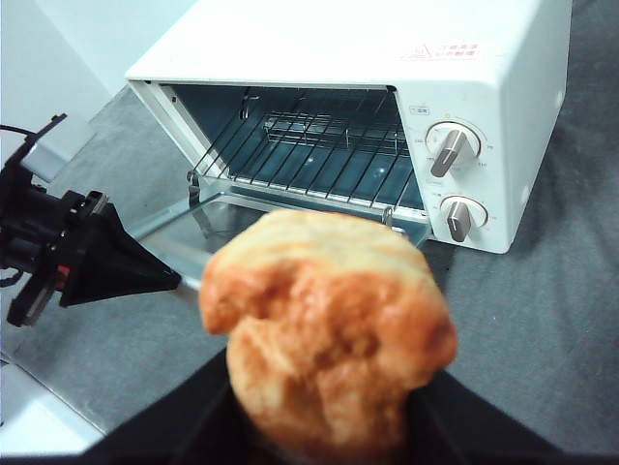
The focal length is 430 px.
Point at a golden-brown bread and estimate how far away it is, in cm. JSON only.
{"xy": [329, 328], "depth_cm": 7.5}
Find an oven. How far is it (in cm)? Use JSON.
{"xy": [483, 96], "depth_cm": 25.3}
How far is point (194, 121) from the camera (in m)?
0.486
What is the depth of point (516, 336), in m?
0.352
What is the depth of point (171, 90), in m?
0.450
